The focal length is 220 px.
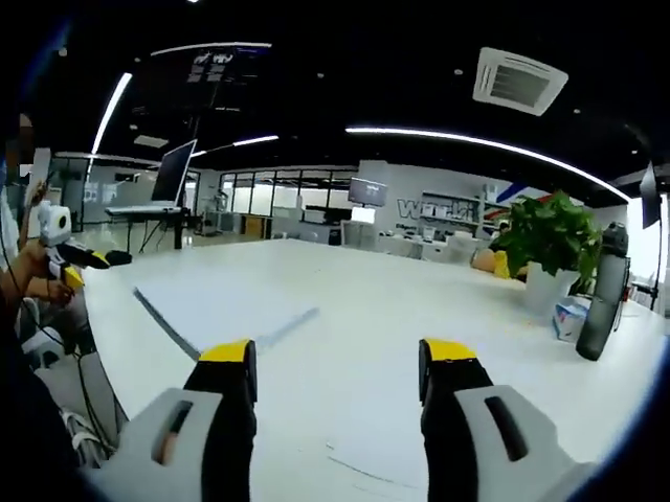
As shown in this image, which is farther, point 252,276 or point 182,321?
point 252,276

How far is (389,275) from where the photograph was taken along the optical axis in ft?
2.29

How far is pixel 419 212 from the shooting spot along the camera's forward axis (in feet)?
16.52

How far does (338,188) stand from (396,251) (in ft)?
10.53

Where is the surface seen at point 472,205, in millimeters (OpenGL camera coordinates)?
(3271, 1019, -4486)

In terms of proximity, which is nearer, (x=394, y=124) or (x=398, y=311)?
(x=398, y=311)

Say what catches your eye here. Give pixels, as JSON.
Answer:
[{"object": "small carton", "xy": [571, 316]}, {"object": "dark bottle", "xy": [603, 293]}, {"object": "potted plant", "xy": [550, 246]}]

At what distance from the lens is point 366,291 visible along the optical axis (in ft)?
1.68

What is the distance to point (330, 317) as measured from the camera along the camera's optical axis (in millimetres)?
351

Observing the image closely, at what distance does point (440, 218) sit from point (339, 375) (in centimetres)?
512.6

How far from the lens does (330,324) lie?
1.064ft

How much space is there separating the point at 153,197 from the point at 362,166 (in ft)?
17.30

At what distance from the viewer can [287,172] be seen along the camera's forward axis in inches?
218.01

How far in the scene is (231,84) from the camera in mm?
581

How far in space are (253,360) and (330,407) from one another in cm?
11.2

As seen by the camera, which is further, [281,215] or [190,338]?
[281,215]

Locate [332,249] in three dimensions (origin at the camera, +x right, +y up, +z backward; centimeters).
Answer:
(-1.9, -0.8, -116.1)

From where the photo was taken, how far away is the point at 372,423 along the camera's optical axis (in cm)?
13.9
